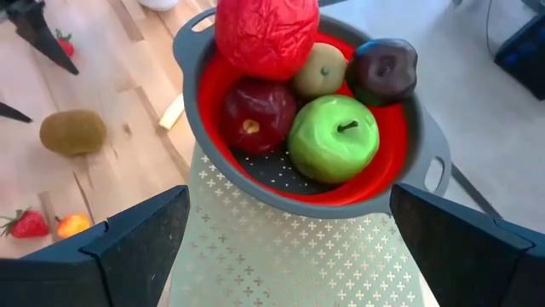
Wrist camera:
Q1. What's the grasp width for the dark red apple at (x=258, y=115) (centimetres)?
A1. Approximately 5.8 cm.

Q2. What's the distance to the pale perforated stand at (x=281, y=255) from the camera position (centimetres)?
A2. Approximately 23.8 cm.

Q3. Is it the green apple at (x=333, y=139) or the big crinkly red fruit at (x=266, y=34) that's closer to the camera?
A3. The big crinkly red fruit.

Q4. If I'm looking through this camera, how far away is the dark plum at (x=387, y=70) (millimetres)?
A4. Approximately 215 mm.

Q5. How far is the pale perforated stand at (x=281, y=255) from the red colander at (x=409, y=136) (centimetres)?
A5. Approximately 14.9 cm.

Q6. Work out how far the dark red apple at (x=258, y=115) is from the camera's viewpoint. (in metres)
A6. Approximately 0.217 m.

